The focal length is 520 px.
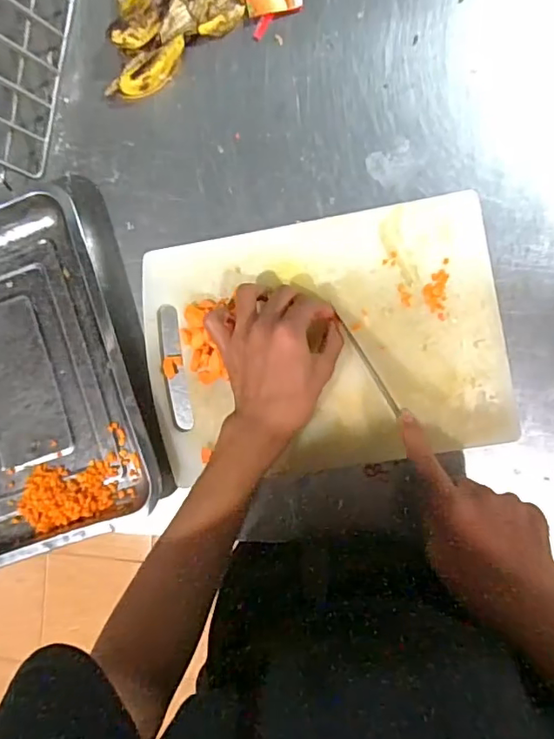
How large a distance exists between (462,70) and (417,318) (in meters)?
0.247

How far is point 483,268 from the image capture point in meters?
0.502

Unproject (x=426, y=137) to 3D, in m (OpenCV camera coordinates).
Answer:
(0.146, -0.227, 0.518)

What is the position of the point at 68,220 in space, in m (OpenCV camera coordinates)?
(-0.203, -0.145, 0.498)

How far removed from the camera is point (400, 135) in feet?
1.703

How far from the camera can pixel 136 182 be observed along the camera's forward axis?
53.4cm

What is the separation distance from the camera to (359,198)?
1.694 ft

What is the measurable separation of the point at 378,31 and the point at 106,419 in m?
0.471

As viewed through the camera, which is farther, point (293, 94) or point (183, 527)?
point (293, 94)

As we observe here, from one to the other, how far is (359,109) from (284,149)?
83 millimetres

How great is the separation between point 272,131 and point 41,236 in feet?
0.852

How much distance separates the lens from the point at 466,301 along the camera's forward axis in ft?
1.641

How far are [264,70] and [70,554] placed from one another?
1.285 m

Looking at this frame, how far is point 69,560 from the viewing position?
1.375 meters

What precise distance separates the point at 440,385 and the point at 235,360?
0.196 m

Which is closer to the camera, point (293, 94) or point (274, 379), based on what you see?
point (274, 379)

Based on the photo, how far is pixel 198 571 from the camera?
1.344 feet

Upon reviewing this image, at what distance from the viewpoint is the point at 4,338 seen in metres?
0.537

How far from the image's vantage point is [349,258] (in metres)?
0.509

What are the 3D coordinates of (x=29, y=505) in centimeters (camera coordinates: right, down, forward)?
(-25.4, 13.9, 52.4)
